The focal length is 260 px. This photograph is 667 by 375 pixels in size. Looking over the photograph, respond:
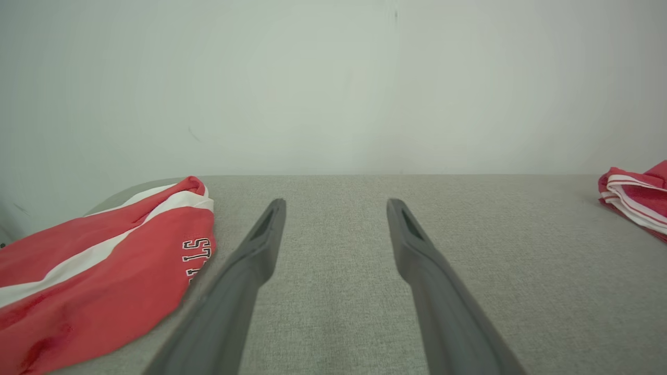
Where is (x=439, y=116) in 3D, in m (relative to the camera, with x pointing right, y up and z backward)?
(0.230, 0.134, -0.529)

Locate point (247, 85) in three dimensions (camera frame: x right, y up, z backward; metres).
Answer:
(-0.152, 0.176, -0.473)

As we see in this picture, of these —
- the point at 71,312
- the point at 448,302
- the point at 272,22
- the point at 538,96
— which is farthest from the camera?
the point at 538,96

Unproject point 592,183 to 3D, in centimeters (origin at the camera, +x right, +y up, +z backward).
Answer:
(45.2, -0.5, -41.6)

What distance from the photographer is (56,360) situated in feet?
0.491

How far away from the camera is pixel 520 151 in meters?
0.584

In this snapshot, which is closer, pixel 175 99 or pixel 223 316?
pixel 223 316

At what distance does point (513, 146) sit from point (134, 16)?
78.9 centimetres

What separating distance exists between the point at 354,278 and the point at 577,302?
0.184 m

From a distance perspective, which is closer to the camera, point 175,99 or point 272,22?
point 272,22

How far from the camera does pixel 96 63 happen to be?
1.425 ft

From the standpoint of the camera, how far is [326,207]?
12.09 inches

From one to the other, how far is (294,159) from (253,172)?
93 mm

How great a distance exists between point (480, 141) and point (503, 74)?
141 millimetres

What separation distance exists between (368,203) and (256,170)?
1.035 ft

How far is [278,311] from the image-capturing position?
188 mm

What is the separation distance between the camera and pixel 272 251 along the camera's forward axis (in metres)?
0.085

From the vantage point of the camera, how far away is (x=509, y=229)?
277mm

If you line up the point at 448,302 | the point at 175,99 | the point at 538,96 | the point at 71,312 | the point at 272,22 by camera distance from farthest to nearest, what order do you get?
1. the point at 538,96
2. the point at 175,99
3. the point at 272,22
4. the point at 71,312
5. the point at 448,302

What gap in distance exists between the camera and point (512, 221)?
29.2cm

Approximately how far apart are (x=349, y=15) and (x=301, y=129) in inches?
8.65

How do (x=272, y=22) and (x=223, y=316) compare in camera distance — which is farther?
(x=272, y=22)

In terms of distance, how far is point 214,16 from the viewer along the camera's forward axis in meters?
0.420
